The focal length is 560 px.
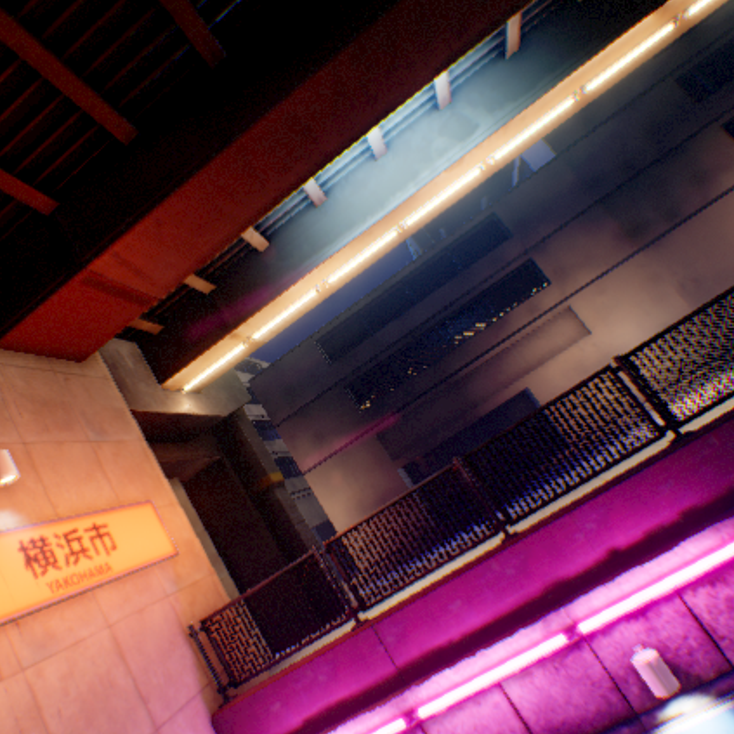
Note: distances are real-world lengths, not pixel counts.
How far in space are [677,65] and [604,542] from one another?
28.7 meters

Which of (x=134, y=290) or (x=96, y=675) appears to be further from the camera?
(x=134, y=290)

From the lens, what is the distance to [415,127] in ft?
43.5

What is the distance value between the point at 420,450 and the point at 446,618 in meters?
20.9

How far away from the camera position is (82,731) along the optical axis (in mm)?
6014

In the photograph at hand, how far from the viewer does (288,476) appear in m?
39.6

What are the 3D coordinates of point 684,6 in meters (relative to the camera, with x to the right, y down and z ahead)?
(6.79, -7.82, 13.13)

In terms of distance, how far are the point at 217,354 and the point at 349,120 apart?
23.9ft

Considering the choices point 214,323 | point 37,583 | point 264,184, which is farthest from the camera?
point 214,323

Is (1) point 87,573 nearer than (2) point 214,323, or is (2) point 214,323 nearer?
(1) point 87,573

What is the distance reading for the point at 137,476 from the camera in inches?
393

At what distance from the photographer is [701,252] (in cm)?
2685

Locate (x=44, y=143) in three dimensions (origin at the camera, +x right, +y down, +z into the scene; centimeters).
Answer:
(-483, -334, 789)

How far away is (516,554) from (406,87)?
294 inches

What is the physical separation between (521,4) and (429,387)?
20.3 metres

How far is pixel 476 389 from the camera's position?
28373mm

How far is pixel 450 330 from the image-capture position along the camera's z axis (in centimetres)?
2975

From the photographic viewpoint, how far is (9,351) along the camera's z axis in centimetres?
885

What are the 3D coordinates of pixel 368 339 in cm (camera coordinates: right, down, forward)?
(-6, -144, 2946)

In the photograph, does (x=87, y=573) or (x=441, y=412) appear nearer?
(x=87, y=573)

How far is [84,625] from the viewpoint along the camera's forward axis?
272 inches

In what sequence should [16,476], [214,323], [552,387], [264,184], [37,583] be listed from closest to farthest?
[37,583] → [16,476] → [264,184] → [214,323] → [552,387]

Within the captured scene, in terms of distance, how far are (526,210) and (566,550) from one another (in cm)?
2411
